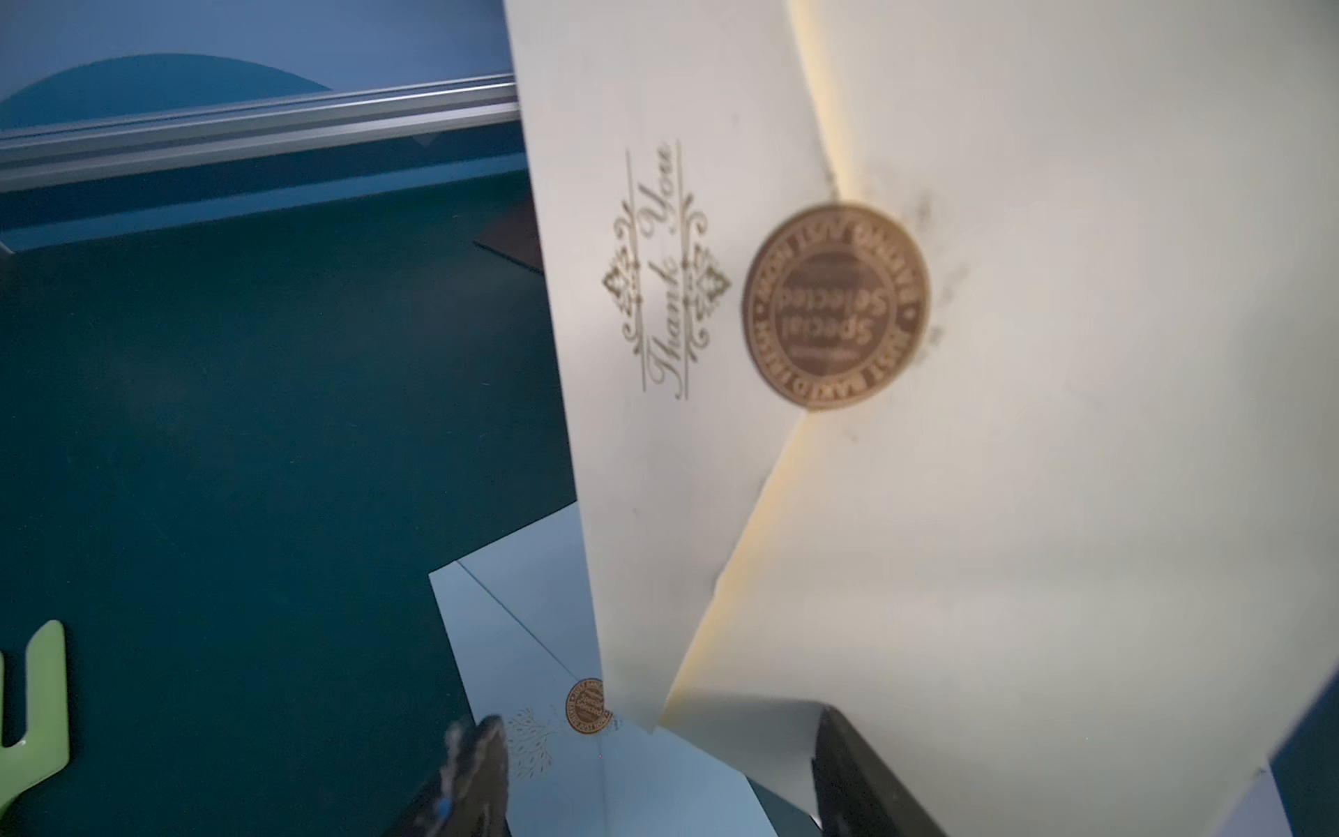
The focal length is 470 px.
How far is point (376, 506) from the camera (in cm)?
30.4
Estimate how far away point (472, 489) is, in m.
0.31
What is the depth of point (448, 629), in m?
0.27
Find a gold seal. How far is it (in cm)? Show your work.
Position in the image: (839, 283)
Opposite edges: (743, 306), (927, 306)
Span in the image = 927 - 743 = 184 px
Physical span ~ 2.2 cm
Depth = focal length * physical span / span in the image = 470 * 2.2 / 184 = 5.6 cm
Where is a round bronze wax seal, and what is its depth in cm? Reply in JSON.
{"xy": [588, 716], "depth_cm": 24.6}
